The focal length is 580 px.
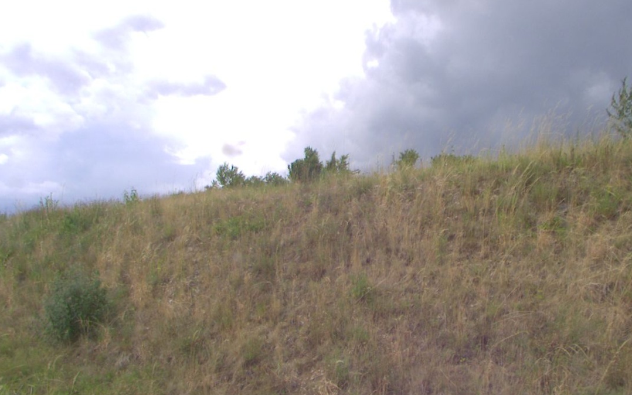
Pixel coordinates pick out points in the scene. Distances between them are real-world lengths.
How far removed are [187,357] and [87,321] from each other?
2854 mm

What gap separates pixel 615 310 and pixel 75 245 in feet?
42.6

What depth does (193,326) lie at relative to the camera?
349 inches

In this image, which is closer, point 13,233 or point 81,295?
point 81,295

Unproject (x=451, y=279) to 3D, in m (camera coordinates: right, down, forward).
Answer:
(1.77, 1.02, 7.30)

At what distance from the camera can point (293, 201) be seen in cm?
1155

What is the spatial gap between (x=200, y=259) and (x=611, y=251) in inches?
286

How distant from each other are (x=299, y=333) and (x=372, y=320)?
1100 mm

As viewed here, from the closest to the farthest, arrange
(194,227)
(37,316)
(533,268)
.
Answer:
(533,268) → (37,316) → (194,227)

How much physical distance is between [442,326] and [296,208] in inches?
200

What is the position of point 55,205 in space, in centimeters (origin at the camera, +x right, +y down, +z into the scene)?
(-803, 31, 1891)

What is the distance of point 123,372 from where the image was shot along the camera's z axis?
802 centimetres

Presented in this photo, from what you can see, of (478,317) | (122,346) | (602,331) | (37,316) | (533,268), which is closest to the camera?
(602,331)

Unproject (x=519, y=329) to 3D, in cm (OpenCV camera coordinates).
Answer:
(230, 142, 620)

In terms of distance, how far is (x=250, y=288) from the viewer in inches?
365

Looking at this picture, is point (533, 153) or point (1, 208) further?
point (1, 208)

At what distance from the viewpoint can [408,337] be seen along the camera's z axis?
6383 millimetres

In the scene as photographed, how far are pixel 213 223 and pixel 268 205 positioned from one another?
4.09 ft

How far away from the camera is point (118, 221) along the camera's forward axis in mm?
14649

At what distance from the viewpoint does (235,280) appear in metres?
9.72

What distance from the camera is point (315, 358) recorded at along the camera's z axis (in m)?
7.14

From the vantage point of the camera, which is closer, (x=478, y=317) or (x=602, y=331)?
(x=602, y=331)

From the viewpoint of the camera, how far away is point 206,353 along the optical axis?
8101mm
